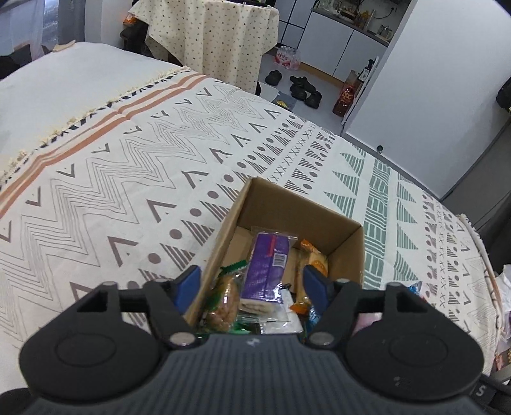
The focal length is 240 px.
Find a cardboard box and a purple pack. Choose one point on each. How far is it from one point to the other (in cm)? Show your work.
Cardboard box: at (287, 207), depth ≈ 28.7 cm
Purple pack: at (268, 265), depth ≈ 26.2 cm
Difference in the image plane ≈ 6.9 cm
Depth difference = 28.7 - 26.2 = 2.5 cm
Total distance = √(difference in the image plane² + depth difference²) = √(6.9² + 2.5²) = 7.3 cm
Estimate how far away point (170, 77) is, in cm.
58.8
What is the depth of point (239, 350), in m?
0.06
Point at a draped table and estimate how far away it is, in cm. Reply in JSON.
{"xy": [208, 35], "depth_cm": 63.6}
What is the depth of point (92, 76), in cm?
51.8
